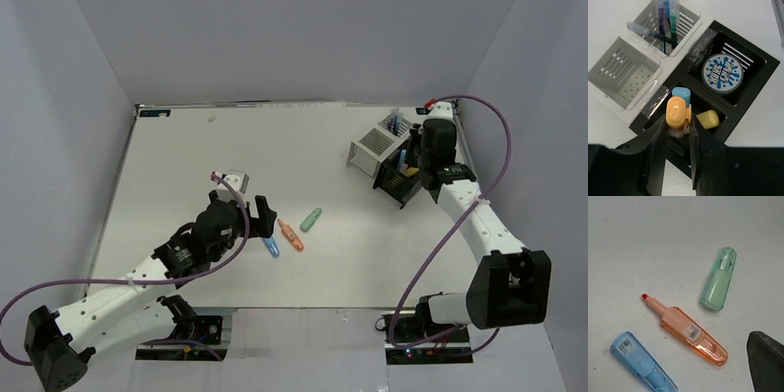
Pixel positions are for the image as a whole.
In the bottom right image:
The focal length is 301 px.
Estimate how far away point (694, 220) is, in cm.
38.0
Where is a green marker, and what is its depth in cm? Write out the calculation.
Pixel: (718, 279)
Edge pixels: (708, 275), (730, 281)
Size in the image = sqrt((730 - 708)^2 + (281 - 275)^2) = 23 px
Physical size: about 2.6 cm
Distance = focal length * physical size / size in the image = 301 * 2.6 / 23 = 34.0 cm
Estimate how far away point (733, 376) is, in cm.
33.8
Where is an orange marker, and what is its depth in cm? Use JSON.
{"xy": [695, 335], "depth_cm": 32.4}
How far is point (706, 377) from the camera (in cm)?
32.9
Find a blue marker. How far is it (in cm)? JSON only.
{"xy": [643, 365], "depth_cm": 30.1}
